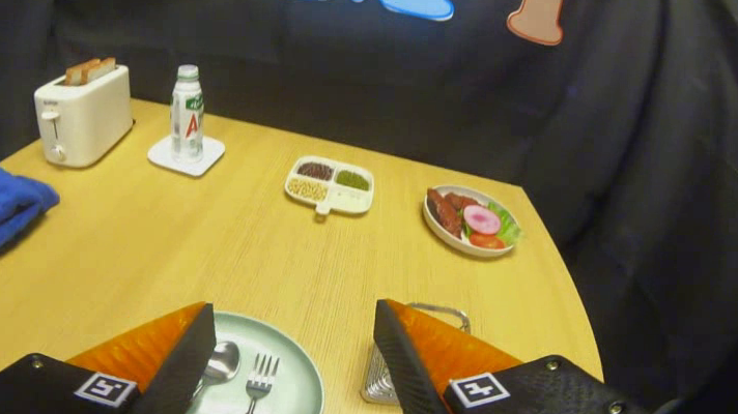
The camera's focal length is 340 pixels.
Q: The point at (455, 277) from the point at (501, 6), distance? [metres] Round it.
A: roughly 0.57 m
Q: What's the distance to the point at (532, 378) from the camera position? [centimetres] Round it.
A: roughly 8 cm
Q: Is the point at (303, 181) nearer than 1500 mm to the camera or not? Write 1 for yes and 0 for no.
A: 1
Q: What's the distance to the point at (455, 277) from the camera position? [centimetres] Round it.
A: roughly 49 cm
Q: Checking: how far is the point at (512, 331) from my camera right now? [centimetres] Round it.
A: roughly 41 cm
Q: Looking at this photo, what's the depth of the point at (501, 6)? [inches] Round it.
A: roughly 20 in
